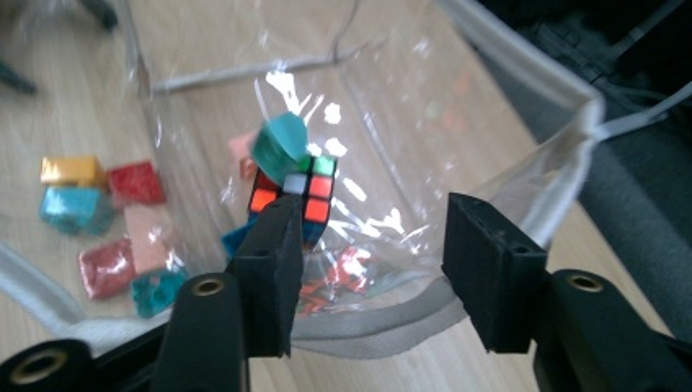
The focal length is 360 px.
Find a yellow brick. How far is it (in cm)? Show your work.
Location: (75, 170)
Edge pixels: (74, 157), (74, 185)
Size in the image = 185 − 157 = 28 px
Real size ≈ 2.0 cm
Distance from the camera = focal length × real size / size in the image = 360 × 2.0 / 28 = 25.7 cm
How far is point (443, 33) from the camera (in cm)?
45.8
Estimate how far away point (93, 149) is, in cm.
28.6
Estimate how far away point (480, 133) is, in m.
0.401
